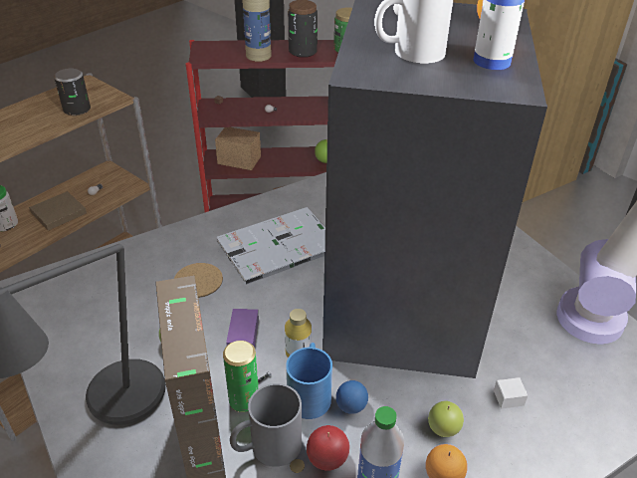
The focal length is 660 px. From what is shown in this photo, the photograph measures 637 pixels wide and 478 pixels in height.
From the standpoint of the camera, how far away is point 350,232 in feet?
3.395

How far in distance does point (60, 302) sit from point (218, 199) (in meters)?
1.151

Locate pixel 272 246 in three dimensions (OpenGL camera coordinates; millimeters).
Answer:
(-102, -17, -1469)

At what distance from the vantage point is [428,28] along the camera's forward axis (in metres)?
0.902

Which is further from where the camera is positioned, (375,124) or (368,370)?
(368,370)

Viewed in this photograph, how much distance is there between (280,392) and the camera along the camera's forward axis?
1081mm

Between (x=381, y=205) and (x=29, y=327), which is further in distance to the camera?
(x=381, y=205)

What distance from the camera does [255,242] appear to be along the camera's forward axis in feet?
4.852

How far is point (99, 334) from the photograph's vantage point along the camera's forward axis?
1291 mm

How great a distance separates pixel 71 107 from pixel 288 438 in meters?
1.230

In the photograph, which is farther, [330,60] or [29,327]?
[330,60]

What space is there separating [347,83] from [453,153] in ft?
0.576

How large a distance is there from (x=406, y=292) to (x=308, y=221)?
487mm

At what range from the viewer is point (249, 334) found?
4.122 ft

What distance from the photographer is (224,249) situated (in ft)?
4.826

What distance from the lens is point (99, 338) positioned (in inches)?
50.53

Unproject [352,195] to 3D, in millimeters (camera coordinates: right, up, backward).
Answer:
(51, 65, -988)
